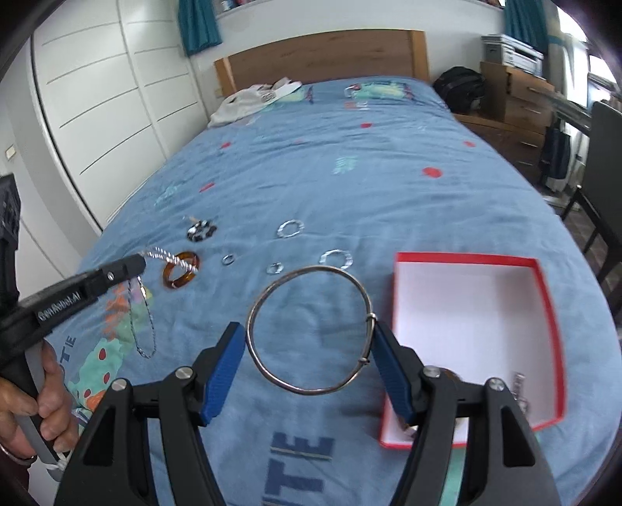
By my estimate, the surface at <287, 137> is 28.5 inches from the camera.
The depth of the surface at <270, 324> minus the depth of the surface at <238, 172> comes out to -12.4 inches.
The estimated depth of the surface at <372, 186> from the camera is 17.0 inches.
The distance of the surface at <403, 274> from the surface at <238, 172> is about 19.7 inches.
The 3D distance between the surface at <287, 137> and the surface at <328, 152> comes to 9.1 inches.
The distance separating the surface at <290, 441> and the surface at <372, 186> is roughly 16.8 inches.
